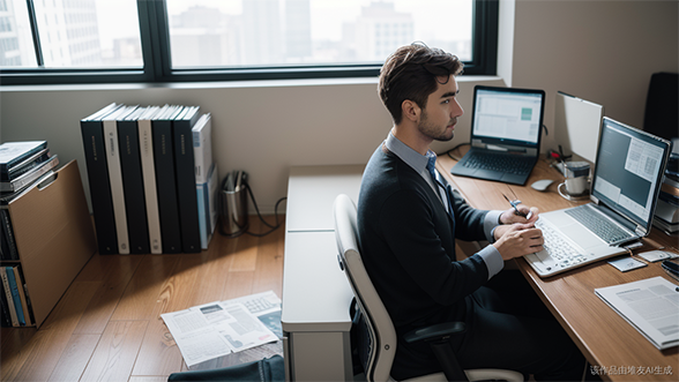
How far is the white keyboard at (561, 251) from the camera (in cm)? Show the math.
Endpoints: (537, 221), (589, 261)
Physical span ≈ 19.4 cm
Span in the image = √((589 - 537)² + (261 - 221)²) = 66 px
Focal length ≈ 530 px
Distance from the camera = focal length × physical span / span in the image = 530 × 19.4 / 66 = 155.8 cm
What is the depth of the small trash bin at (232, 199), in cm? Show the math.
Endpoints: (233, 170), (234, 236)
Physical span ≈ 35.6 cm
Span in the image = √((234 - 233)² + (236 - 170)²) = 66 px
Distance from the camera = focal length × physical span / span in the image = 530 × 35.6 / 66 = 285.9 cm
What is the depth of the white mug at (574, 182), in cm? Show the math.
Endpoints: (574, 161), (574, 200)
Physical span ≈ 14.8 cm
Span in the image = 200 - 161 = 39 px
Distance from the camera = focal length × physical span / span in the image = 530 × 14.8 / 39 = 201.1 cm
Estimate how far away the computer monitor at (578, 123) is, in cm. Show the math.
Endpoints: (557, 91), (593, 163)
Physical span ≈ 34.1 cm
Span in the image = √((593 - 557)² + (163 - 91)²) = 80 px
Distance from the camera = focal length × physical span / span in the image = 530 × 34.1 / 80 = 225.9 cm
